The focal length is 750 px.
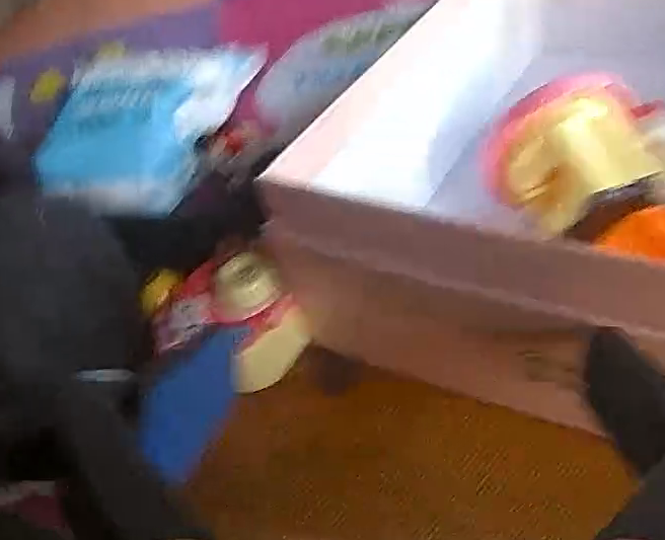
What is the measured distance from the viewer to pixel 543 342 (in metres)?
0.181

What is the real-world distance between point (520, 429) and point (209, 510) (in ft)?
0.304

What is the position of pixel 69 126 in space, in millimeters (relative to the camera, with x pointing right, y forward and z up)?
(-116, 314, 60)

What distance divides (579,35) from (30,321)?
26.1 cm

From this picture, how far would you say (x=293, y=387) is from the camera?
0.788 ft

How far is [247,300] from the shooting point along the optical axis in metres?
0.238

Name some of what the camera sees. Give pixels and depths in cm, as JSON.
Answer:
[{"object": "light blue packet", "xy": [143, 134], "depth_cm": 30.7}, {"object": "pale pink open box", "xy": [650, 286], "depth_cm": 15.2}]

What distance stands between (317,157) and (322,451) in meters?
0.086

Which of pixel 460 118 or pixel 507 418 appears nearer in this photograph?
pixel 507 418

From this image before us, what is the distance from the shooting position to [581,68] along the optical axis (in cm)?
31.7

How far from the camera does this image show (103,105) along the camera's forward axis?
318mm

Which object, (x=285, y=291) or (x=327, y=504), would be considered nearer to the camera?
(x=327, y=504)

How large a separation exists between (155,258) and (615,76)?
0.685 feet

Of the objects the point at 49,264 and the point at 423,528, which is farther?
the point at 49,264

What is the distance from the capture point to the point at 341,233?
20.0 centimetres

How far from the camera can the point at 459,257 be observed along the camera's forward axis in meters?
0.180

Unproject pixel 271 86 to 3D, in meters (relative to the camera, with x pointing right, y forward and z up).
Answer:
(-0.033, 0.388, 0.095)

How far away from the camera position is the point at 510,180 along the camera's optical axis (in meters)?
0.240
